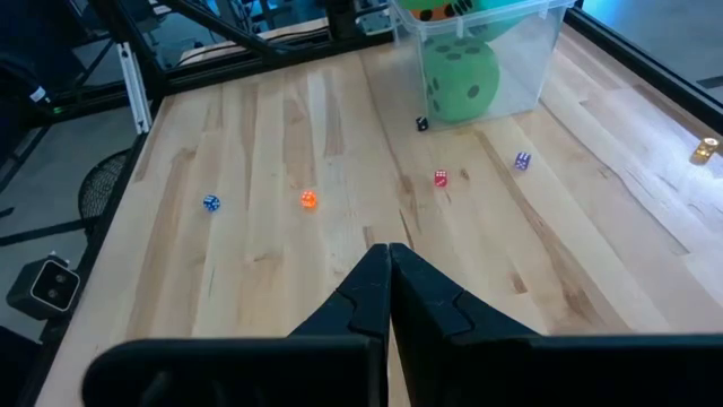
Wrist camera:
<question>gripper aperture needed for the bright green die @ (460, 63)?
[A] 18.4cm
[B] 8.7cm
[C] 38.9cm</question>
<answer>[B]</answer>
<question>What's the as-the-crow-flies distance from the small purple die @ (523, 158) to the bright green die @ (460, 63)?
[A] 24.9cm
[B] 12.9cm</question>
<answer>[B]</answer>
